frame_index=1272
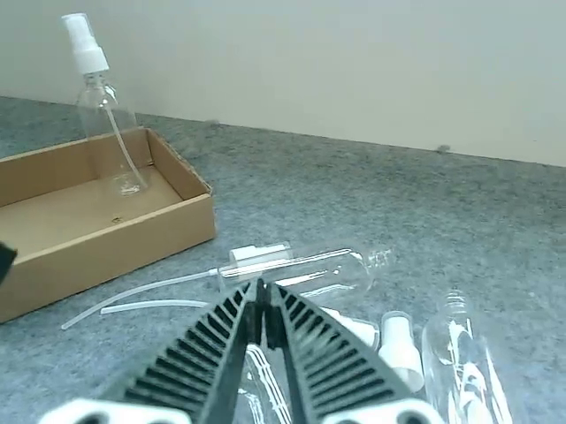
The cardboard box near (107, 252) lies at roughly 10 inches from the camera.
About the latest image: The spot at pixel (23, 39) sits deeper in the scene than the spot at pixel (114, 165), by 6 inches.
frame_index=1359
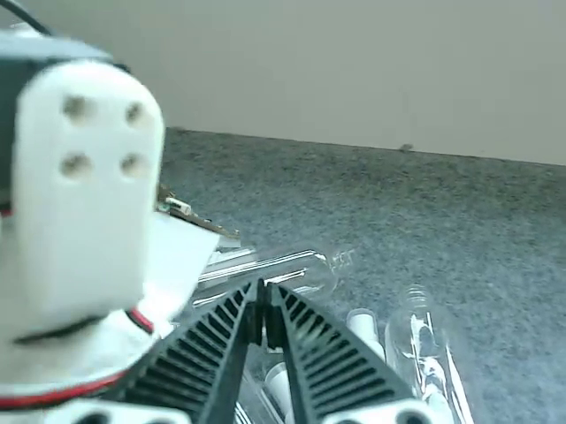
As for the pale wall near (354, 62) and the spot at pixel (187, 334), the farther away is the pale wall near (354, 62).
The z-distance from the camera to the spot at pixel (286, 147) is 18 inches.
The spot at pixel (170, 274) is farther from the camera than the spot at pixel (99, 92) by 3 inches.
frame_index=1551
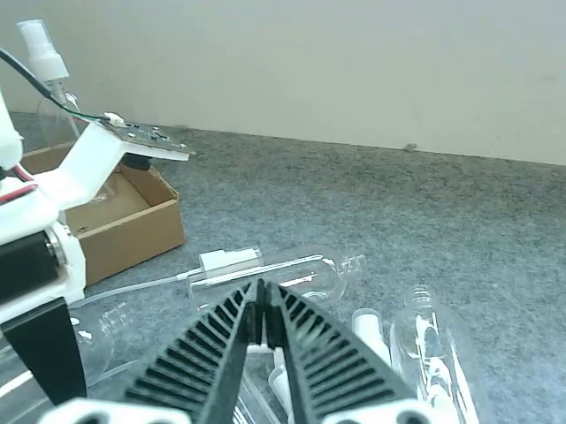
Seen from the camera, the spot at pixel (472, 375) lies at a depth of 9 inches.
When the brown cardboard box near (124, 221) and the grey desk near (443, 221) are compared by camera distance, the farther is the grey desk.
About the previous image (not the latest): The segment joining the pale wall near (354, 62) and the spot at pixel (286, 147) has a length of 4 inches.
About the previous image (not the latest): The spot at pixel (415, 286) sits 11 inches from the camera.
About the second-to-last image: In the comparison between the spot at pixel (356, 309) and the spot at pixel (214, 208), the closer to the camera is the spot at pixel (356, 309).
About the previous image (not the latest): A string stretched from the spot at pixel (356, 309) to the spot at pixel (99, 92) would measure 9 inches.
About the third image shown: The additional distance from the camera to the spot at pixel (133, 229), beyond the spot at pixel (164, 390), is 8 inches.
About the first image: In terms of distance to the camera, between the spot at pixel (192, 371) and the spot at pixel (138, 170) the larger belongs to the spot at pixel (138, 170).
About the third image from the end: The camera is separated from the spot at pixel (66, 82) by 21 inches.
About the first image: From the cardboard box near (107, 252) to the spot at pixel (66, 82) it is 15 inches.
